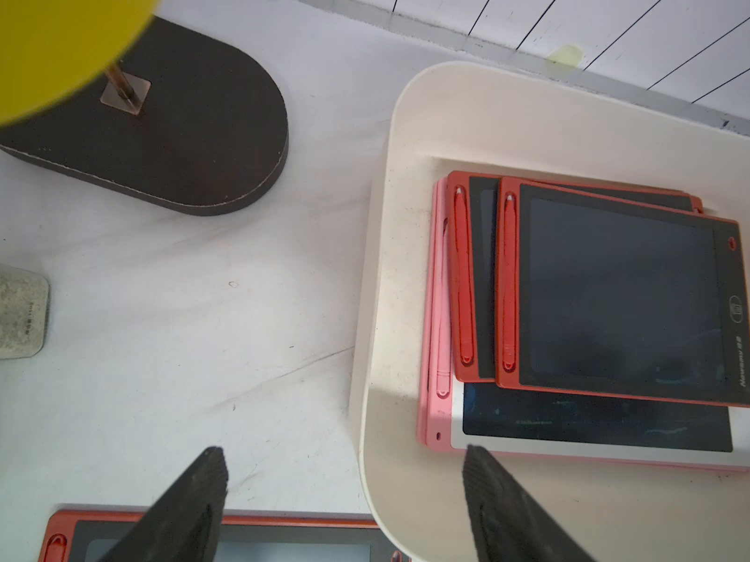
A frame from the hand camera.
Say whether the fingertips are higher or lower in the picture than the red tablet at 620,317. lower
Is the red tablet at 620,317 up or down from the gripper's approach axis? down
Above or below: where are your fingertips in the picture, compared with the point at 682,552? above
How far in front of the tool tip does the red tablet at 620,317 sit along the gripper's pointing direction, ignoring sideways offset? 14.0 centimeters
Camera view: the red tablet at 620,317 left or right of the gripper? right
